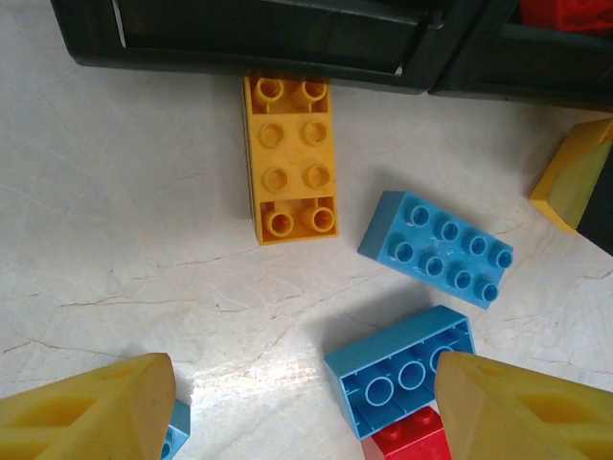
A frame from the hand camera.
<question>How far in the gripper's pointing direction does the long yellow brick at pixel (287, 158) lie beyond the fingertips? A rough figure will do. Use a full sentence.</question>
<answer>The remaining forward travel before the fingers are even with the long yellow brick at pixel (287, 158) is 7 cm.</answer>
